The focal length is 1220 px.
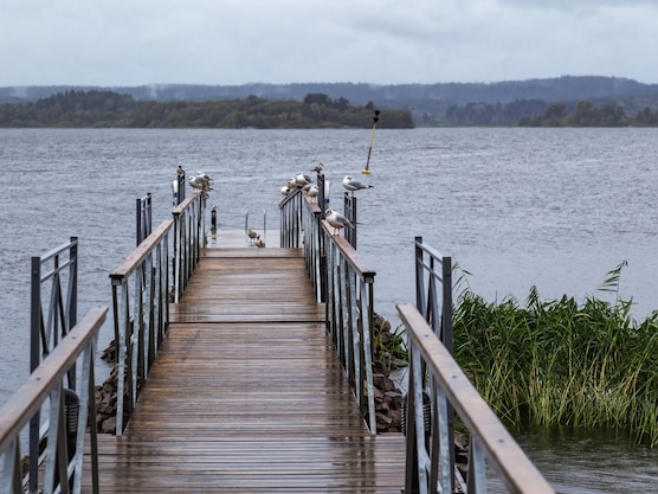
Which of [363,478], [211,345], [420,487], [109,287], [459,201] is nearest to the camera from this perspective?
[420,487]

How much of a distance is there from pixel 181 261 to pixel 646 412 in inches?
201

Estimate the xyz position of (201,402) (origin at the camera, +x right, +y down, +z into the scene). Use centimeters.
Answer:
(-82, 100, 781)

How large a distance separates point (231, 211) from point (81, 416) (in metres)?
47.9

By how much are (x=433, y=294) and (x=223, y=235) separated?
24908 millimetres

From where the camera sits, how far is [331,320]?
9.80 meters

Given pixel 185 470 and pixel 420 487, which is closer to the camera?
pixel 420 487

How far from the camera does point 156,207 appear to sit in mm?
54296

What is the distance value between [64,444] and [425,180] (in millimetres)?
72779

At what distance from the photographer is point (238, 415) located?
7493 millimetres

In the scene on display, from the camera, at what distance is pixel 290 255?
16.5 meters

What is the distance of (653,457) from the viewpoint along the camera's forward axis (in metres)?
12.0

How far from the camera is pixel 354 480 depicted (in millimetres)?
6136

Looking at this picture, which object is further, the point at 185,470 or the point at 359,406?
the point at 359,406

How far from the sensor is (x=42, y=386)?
363 cm

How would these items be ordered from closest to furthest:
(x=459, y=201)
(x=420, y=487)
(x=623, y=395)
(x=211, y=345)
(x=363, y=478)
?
(x=420, y=487)
(x=363, y=478)
(x=211, y=345)
(x=623, y=395)
(x=459, y=201)

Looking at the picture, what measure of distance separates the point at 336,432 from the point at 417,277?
1091 millimetres

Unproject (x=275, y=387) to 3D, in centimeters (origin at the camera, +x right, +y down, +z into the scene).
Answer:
(-37, 96, 827)

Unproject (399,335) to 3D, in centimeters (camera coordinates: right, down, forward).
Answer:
(96, 121, 1664)

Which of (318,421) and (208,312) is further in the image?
(208,312)

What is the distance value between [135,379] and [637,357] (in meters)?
6.10

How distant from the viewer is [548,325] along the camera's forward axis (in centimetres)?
1253

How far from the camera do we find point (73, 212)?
51.1 m
